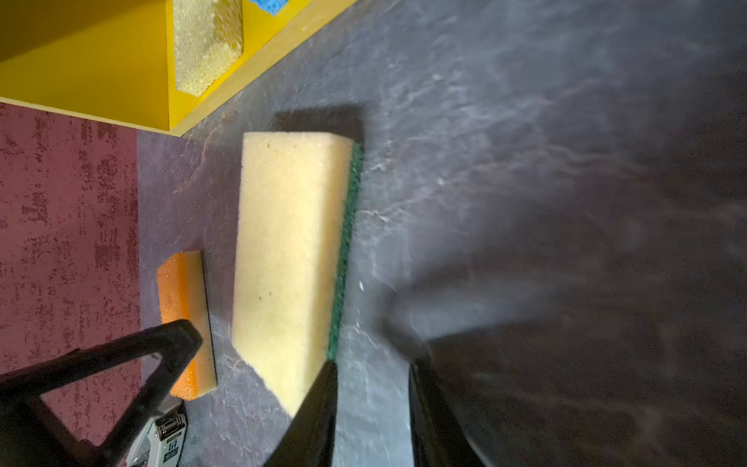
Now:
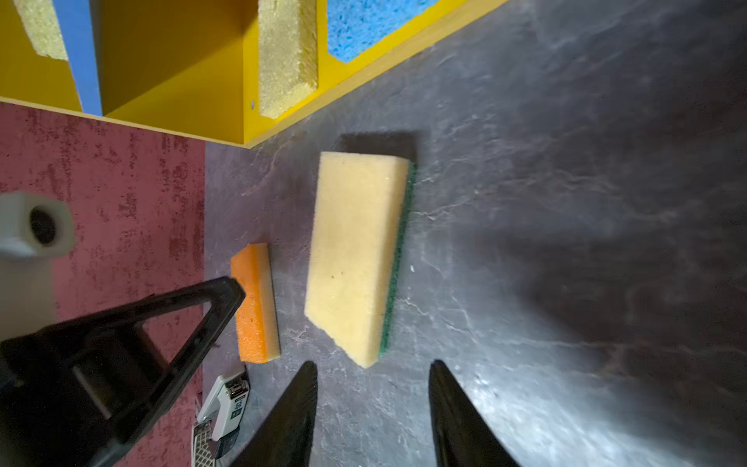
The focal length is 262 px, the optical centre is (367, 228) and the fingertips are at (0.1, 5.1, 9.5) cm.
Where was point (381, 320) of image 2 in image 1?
[321, 356]
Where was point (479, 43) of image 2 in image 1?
out of view
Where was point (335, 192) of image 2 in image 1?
[261, 185]
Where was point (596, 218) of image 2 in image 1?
[611, 218]
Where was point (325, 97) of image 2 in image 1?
[253, 63]
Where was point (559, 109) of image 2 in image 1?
[553, 58]
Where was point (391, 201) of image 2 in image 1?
[328, 196]
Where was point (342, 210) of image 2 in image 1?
[268, 209]
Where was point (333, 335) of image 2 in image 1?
[263, 374]
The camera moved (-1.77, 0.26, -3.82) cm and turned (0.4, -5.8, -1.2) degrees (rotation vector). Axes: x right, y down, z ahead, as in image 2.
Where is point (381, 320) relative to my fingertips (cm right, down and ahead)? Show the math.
In image 1: (321, 356)
Lens distortion: small
With the camera's turn undone = (321, 356) rotated by (-0.4, 5.8, 1.2) degrees = (345, 356)
Shift in x = 345 - 381 = -36 px
Pixels from centre = 345 - 367 = -22 px
Depth = (focal length · move right - pixels from centre · move ahead) / shift = (262 · (-1.77) - (-22) · (-3.82)) / (-36) = (-463.74 - 84.04) / (-36) = -547.78 / (-36) = 15.2 cm
Right of the camera ≈ 0.8 cm
Down from the camera ≈ 5.0 cm
From the fingertips = (right, down, depth) - fingertips = (0.8, 5.0, 15.2) - (0.1, 5.1, 9.5) = (0.7, -0.1, 5.7) cm
If I closed now, would that point be between the fingertips? no
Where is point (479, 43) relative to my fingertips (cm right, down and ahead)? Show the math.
In image 1: out of view, so can't triangulate
Estimated depth ≈ 12.5 cm
Right of the camera ≈ 5.3 cm
Down from the camera ≈ -8.3 cm
From the fingertips = (right, down, depth) - fingertips = (5.3, -8.3, 12.5) - (0.1, 5.1, 9.5) = (5.2, -13.4, 3.0) cm
If I closed now, would that point be between the fingertips? no
